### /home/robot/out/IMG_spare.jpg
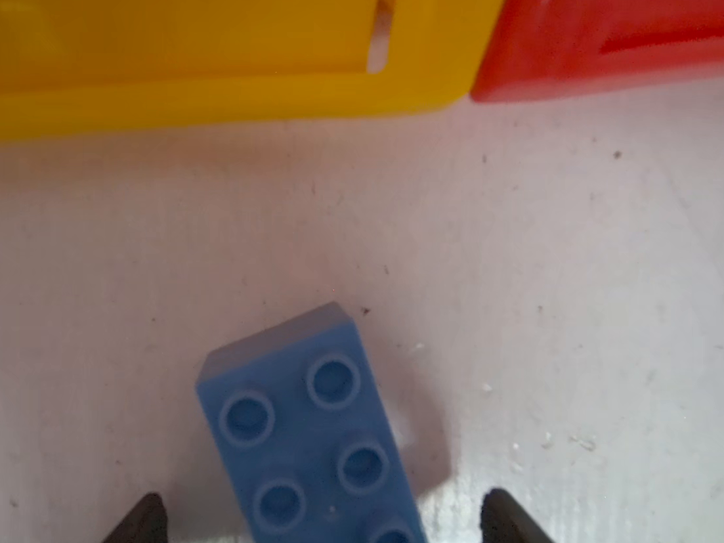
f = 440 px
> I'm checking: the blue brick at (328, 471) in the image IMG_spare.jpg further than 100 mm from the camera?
no
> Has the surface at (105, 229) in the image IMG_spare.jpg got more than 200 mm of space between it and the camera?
no
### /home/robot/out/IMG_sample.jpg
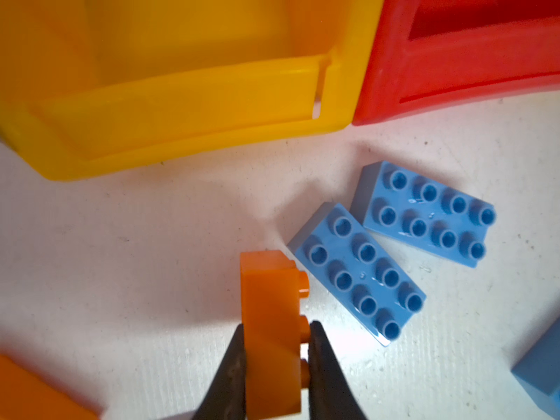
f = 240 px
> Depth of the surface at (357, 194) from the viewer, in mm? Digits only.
129
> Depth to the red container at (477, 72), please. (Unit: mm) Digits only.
99
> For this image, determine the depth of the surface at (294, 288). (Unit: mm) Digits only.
86
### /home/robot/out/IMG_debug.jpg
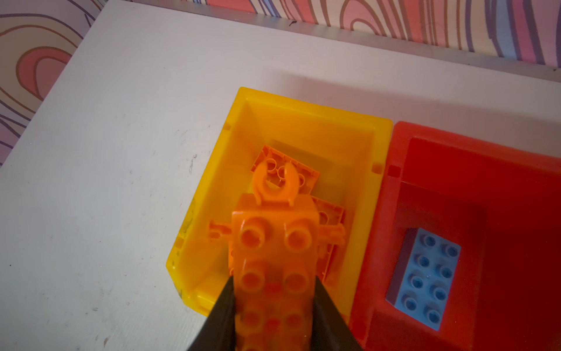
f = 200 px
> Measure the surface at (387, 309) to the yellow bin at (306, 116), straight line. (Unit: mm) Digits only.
169
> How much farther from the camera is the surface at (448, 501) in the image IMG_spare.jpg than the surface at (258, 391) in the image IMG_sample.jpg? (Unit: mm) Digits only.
27
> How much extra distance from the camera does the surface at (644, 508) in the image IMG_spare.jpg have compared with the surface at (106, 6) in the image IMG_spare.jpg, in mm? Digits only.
70
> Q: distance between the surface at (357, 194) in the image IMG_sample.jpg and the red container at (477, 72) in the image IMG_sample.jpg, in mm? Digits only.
67
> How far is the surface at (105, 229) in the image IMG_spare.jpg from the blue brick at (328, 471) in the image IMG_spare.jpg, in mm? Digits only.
65
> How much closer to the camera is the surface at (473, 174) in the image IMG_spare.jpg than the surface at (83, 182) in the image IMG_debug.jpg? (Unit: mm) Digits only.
161
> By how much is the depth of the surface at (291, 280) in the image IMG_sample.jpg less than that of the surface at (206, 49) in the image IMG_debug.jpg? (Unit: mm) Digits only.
206
